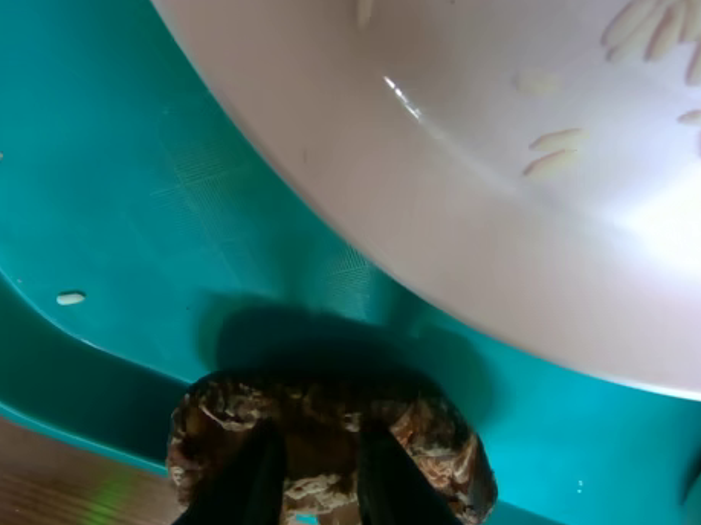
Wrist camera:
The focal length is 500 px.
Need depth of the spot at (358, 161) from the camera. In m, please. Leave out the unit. 0.067
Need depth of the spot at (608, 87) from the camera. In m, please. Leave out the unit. 0.068
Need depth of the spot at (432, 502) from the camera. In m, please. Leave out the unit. 0.063
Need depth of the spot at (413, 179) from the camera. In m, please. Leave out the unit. 0.070
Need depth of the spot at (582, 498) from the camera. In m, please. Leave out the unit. 0.126
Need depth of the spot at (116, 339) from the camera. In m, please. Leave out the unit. 0.105
